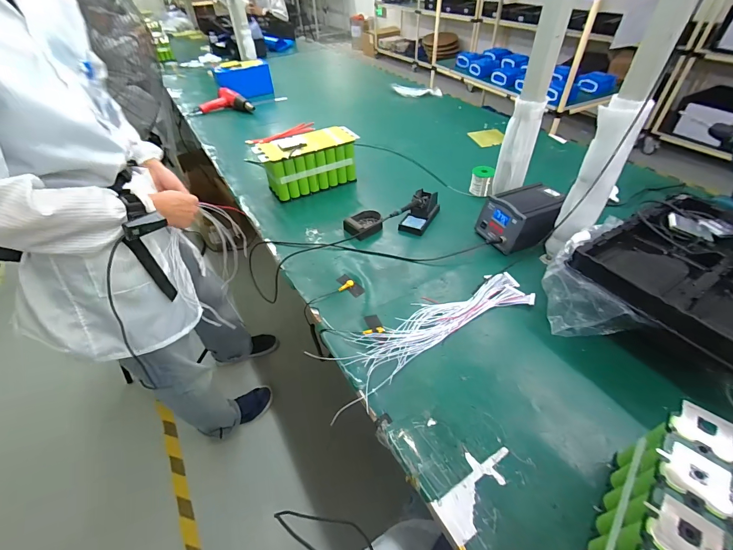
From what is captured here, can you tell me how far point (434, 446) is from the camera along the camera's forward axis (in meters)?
0.524

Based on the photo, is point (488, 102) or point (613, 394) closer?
point (613, 394)

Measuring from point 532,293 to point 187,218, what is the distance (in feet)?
2.493

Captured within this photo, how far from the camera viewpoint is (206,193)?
197.9 cm

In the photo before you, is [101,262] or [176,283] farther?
[176,283]

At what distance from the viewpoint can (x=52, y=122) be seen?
0.523 m

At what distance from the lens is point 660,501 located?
14.02 inches

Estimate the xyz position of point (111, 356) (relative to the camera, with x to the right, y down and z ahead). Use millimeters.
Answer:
(-537, 171, 721)

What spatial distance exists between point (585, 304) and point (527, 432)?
0.263 metres

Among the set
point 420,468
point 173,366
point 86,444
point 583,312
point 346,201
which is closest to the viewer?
point 420,468

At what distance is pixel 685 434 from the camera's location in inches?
15.84

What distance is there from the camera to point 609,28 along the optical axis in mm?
1879

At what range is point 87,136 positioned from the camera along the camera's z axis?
57.0cm

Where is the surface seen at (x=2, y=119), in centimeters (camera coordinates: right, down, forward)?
(-50.5, -21.6, 47.5)

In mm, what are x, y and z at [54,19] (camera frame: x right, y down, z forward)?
(-526, -430, 577)

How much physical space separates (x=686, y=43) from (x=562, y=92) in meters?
0.955

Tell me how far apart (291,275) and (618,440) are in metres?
0.683

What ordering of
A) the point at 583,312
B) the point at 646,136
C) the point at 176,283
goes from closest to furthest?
1. the point at 583,312
2. the point at 176,283
3. the point at 646,136

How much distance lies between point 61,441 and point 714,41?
10.998 ft

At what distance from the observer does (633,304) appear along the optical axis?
23.07 inches

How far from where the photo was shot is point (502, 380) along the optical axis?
59.6 centimetres

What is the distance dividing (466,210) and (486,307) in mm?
353

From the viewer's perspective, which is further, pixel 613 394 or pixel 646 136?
pixel 646 136
